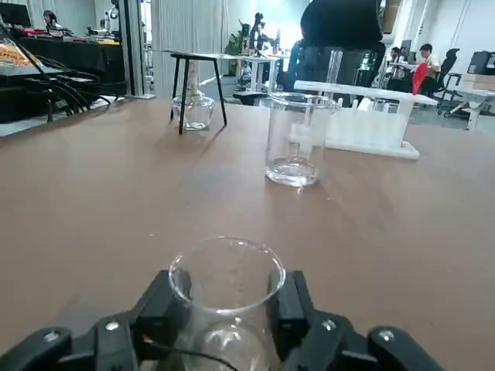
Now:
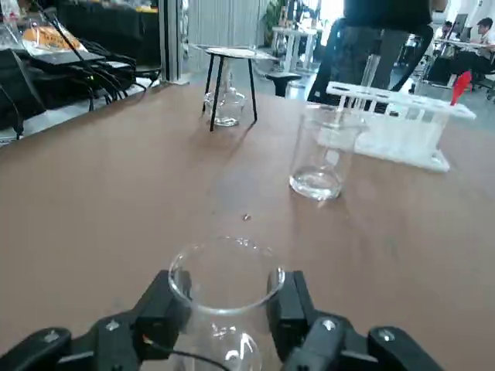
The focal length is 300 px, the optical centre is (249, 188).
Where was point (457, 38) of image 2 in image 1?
[405, 61]
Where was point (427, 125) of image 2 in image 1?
[393, 116]
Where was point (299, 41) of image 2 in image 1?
[262, 68]
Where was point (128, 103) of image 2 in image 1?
[91, 114]
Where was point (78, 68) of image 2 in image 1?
[35, 80]
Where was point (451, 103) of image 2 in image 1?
[412, 94]
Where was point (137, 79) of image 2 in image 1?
[100, 95]
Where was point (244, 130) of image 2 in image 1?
[214, 133]
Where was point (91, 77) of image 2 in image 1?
[50, 90]
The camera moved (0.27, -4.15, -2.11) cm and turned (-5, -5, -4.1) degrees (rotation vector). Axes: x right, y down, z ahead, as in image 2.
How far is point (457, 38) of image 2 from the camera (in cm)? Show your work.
Same point in image 1: (405, 61)
Lens distortion: small
Corrected for the turn = (405, 61) rotated by (5, 5, 4.1) degrees = (458, 35)
Parallax in y = 35 - 38 = -3 px, too small to triangulate
Estimated depth ≈ 476.3 cm
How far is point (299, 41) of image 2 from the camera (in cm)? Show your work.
Same point in image 1: (262, 68)
Lens distortion: small
Corrected for the turn = (262, 68) rotated by (5, 5, 4.1) degrees = (299, 37)
Parallax in y = 37 - 41 = -4 px, too small to triangulate
Estimated depth ≈ 469.2 cm
